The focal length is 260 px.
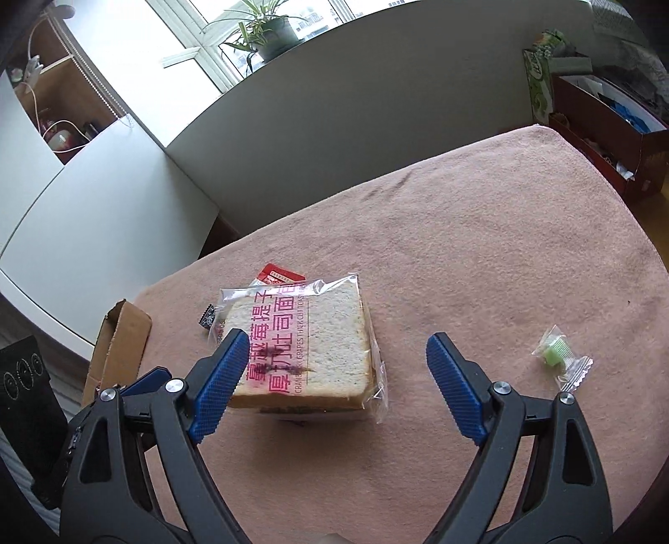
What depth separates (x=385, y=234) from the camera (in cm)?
22.3

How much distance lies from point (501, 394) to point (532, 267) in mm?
116

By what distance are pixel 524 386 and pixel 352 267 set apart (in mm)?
162

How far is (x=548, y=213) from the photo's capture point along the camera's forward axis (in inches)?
5.85

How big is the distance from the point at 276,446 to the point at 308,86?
705 mm

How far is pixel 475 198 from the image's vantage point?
19.5 centimetres

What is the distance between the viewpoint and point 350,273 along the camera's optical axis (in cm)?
21.8

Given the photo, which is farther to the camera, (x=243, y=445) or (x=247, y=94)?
(x=247, y=94)

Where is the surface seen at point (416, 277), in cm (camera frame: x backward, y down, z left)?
(-18.4, 1.0, -5.9)

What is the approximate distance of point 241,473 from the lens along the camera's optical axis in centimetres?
14.4

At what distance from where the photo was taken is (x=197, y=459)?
0.042 meters

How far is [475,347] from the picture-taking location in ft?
0.437

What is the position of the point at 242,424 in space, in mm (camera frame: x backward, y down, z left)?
(-175, 133, 78)

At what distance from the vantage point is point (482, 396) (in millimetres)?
66

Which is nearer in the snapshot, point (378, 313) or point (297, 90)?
point (378, 313)

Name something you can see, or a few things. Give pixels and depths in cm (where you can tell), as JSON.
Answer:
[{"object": "cardboard box", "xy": [121, 352]}, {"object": "green candy", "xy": [558, 356]}, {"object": "bagged toast", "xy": [310, 347], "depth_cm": 14.3}]

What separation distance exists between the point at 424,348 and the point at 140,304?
22.78 inches

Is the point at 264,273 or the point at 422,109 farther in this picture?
the point at 422,109
